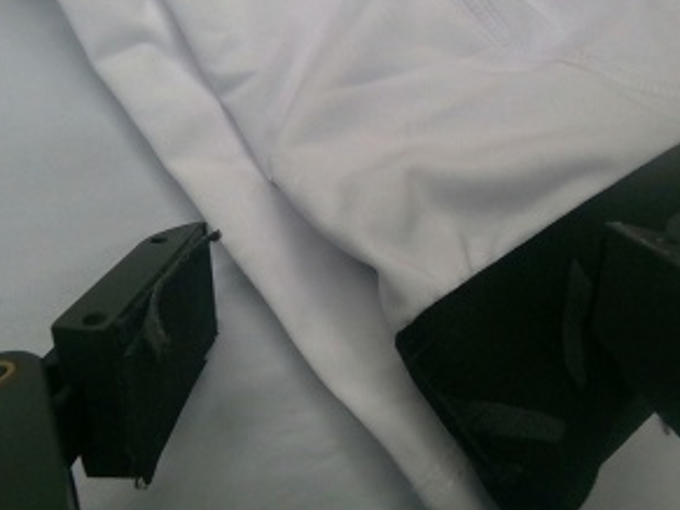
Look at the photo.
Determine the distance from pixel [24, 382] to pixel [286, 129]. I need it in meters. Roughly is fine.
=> Approximately 0.06 m
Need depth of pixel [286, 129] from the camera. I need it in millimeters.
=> Approximately 102 mm
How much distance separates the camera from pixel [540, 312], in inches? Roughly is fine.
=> Approximately 3 in
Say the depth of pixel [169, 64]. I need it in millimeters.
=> Approximately 117 mm
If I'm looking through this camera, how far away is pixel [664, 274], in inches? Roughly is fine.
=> Approximately 3 in
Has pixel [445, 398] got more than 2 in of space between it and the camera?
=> Yes
